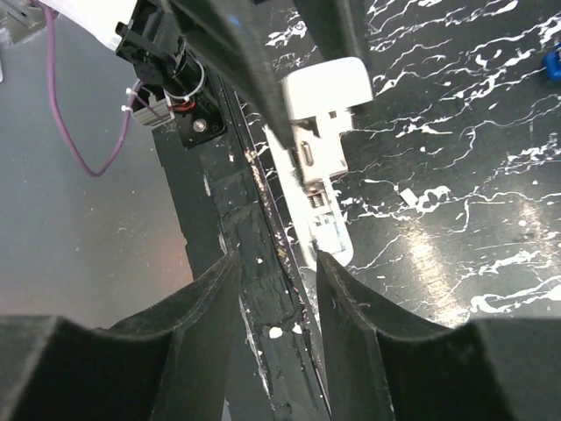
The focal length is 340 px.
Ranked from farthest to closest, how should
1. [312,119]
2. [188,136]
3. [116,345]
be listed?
[188,136] → [312,119] → [116,345]

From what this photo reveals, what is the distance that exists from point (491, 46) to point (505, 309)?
31.6 cm

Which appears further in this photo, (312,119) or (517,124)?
(517,124)

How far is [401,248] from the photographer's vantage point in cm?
40.5

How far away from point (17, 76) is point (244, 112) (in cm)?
45.4

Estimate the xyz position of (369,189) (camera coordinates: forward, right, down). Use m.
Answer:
(0.426, 0.110, -0.031)

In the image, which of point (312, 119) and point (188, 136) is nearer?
point (312, 119)

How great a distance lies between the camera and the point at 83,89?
56.9 cm

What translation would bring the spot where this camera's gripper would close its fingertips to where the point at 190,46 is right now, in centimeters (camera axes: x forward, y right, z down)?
(1.3, -4.1, -9.9)

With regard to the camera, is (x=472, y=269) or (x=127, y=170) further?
(x=127, y=170)

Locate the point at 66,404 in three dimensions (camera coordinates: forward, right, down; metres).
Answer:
(0.036, -0.023, 0.020)

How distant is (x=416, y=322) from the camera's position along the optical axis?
0.248 ft

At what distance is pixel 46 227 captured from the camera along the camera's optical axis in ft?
1.769

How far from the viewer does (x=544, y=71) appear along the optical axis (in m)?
0.402

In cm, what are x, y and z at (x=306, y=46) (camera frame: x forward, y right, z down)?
(48.2, 3.6, -23.6)

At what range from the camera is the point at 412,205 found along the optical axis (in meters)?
0.409

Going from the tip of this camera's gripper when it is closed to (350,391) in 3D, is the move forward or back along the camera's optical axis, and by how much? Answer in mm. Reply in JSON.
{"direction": "back", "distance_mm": 69}

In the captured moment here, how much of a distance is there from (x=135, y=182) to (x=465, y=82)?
18.43 inches

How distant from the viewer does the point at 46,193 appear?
1.806 feet

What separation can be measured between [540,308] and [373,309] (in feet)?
1.251

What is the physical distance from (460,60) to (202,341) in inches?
18.86

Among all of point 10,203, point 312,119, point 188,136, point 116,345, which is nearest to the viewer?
point 116,345

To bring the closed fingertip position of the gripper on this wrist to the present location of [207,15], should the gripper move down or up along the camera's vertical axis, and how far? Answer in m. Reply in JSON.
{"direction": "up", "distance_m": 0.095}

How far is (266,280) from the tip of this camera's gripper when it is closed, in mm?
298

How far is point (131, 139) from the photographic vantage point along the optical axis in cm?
52.7

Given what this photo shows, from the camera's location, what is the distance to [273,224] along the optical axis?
451 millimetres

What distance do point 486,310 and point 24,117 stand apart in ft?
2.488
